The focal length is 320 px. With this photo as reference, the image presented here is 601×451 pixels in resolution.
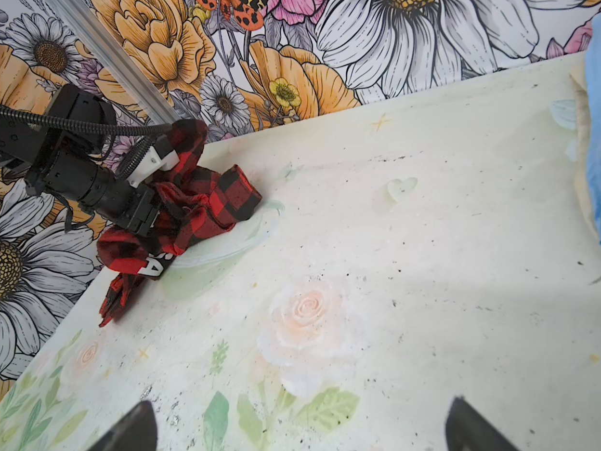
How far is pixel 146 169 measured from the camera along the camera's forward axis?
47.5cm

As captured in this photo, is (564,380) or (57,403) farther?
(57,403)

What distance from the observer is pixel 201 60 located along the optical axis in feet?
2.080

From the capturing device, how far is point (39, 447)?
41.0 cm

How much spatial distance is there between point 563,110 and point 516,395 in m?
0.253

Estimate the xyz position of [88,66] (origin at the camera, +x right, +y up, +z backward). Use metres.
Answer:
(-0.448, 0.313, -0.689)

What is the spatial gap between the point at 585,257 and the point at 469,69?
293 mm

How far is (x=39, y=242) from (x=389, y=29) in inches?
27.78

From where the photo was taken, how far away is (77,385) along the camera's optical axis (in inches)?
17.70

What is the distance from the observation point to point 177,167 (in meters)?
0.504

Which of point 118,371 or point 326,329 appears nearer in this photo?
point 326,329

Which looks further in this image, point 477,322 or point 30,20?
point 30,20

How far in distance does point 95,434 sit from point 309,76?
551 millimetres

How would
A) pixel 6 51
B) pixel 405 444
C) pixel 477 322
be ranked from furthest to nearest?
pixel 6 51
pixel 477 322
pixel 405 444

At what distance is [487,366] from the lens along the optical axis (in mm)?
214

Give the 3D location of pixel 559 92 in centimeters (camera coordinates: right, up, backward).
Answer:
(25.2, 12.1, -31.9)

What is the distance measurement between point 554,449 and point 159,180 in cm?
51.4

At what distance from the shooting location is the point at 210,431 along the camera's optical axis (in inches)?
11.56

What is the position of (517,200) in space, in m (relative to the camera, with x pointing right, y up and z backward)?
(0.183, 0.019, -0.274)

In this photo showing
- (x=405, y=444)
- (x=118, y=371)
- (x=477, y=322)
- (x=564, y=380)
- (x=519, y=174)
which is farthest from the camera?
(x=118, y=371)

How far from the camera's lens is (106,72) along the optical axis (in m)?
0.716

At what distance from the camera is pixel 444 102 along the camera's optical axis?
0.405 meters

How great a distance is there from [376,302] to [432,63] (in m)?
0.329
